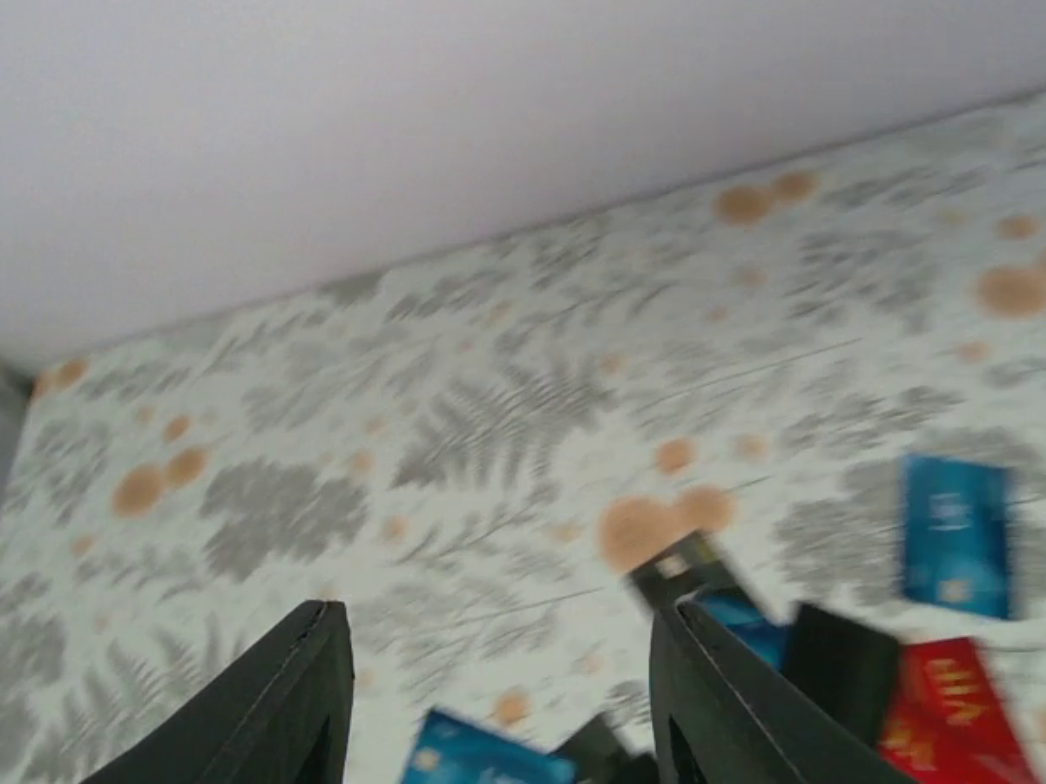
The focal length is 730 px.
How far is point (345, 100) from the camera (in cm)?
47.0
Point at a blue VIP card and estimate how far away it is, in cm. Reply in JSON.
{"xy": [957, 492], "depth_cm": 39.6}
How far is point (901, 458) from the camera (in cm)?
41.4
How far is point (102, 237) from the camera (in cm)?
53.9
